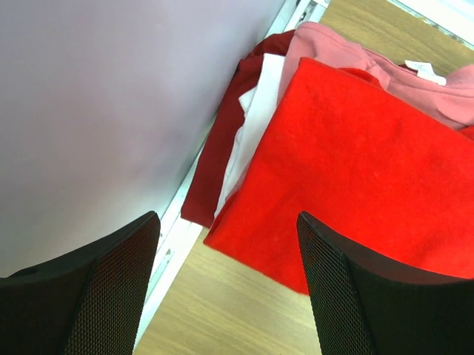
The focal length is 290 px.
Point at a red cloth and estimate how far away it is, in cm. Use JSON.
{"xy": [200, 205], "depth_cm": 32.7}
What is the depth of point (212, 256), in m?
0.35
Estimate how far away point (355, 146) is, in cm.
24.1
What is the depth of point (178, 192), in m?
0.35
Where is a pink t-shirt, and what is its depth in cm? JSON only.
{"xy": [448, 103], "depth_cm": 26.2}
